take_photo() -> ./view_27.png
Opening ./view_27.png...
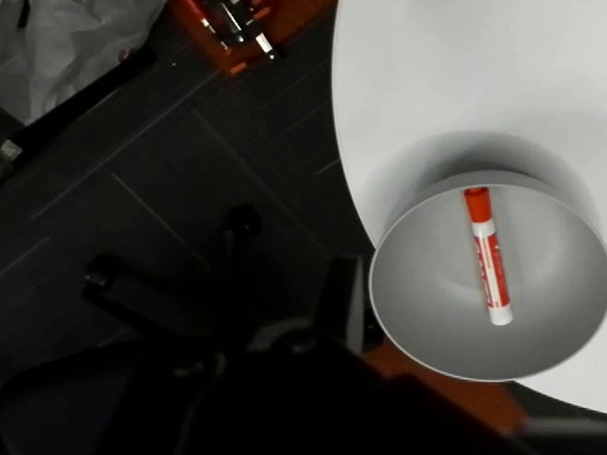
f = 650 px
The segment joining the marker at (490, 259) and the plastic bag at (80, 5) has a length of 75.0 cm.
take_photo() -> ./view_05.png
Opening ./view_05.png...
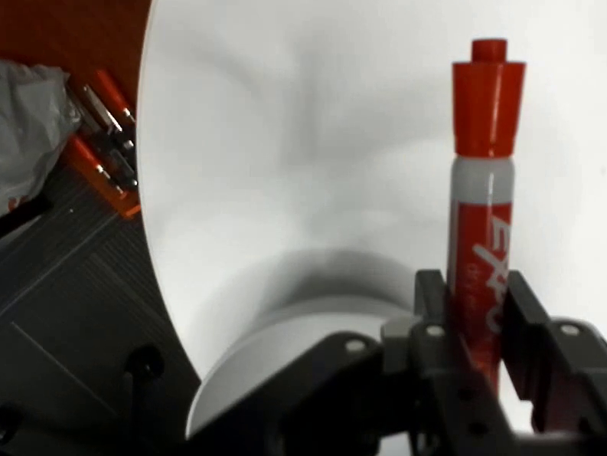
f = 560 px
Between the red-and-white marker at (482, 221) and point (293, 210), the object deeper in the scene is point (293, 210).
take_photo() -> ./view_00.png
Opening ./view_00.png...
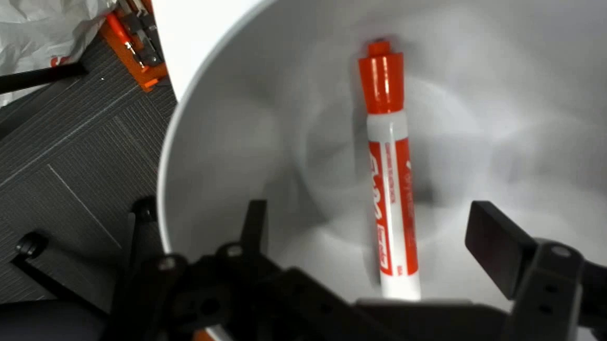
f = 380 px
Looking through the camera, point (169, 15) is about 16.4 cm away.
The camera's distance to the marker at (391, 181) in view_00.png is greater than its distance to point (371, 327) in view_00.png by 9.1 cm.
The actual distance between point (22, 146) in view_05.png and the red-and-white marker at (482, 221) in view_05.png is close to 94.7 cm.
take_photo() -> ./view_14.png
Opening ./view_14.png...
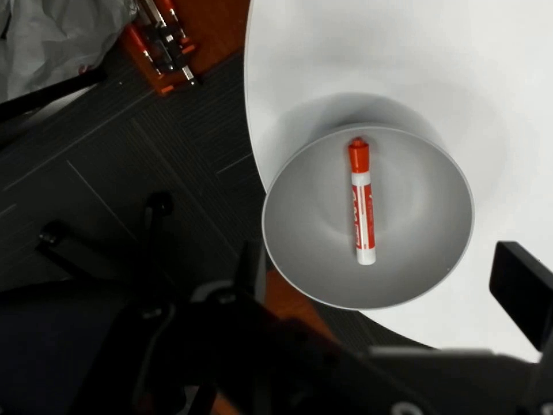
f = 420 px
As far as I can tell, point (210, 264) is 133.2 cm from the camera.
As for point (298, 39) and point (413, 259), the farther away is point (413, 259).
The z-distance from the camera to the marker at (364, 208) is 38.5 cm.
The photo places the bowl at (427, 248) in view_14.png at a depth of 39.0 cm.
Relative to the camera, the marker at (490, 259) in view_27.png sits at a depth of 48.4 cm.
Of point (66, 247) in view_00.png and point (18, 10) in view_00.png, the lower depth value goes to point (18, 10) in view_00.png.
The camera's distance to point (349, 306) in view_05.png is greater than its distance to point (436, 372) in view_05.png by 18.8 cm.
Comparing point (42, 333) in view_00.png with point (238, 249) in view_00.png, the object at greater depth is point (42, 333) in view_00.png.
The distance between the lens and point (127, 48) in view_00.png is 86.5 cm.
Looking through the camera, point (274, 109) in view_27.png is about 126.2 cm away.
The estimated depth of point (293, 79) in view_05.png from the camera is 30.2 cm.
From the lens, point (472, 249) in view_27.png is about 50.4 cm away.
